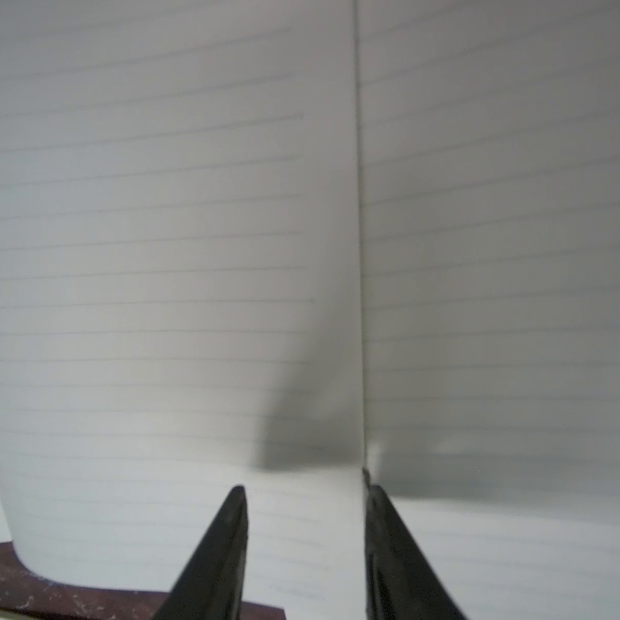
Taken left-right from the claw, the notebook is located 0.026 m to the left.
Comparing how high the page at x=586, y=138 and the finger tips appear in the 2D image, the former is higher.
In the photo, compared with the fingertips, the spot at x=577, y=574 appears lower.
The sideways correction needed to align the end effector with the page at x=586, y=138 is 0.055 m to the right.
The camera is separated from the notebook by 0.093 m.
